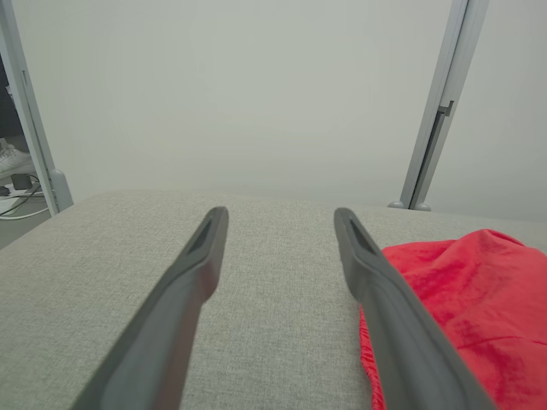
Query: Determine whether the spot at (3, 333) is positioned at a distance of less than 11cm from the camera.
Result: No
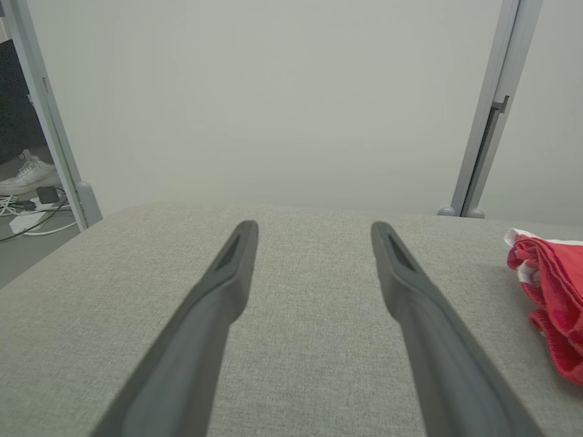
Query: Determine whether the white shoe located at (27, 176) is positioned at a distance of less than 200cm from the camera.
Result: Yes
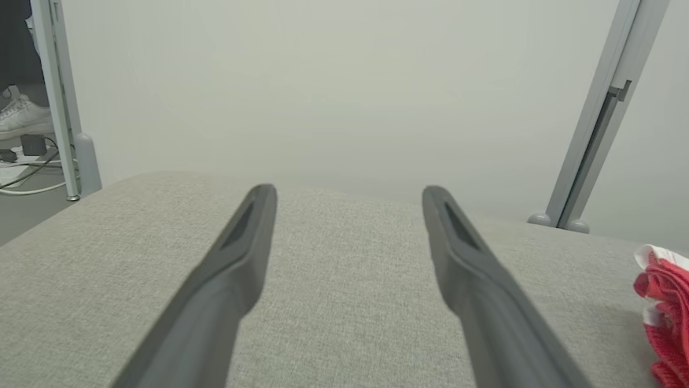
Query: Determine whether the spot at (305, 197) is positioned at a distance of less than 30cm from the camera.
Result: No
